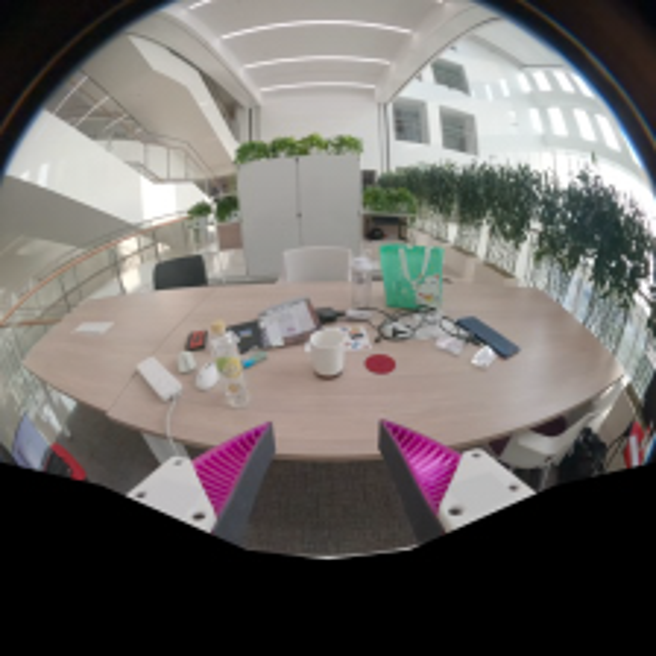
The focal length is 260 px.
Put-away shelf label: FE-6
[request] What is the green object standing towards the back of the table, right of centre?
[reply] It is a green bag with handles.
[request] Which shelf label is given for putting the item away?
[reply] FE-6
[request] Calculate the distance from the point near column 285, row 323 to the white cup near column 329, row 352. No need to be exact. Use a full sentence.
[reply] The point near column 285, row 323 and the white cup near column 329, row 352 sit about 1 ft from each other.
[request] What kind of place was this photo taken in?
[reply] A bright, modern indoor office space
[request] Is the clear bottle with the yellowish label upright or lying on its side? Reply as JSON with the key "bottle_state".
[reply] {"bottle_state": "upright"}
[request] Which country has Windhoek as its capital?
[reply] Namibia
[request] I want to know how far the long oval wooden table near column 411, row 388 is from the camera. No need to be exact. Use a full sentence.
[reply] The distance between the lens and the long oval wooden table near column 411, row 388 is 2 ft.
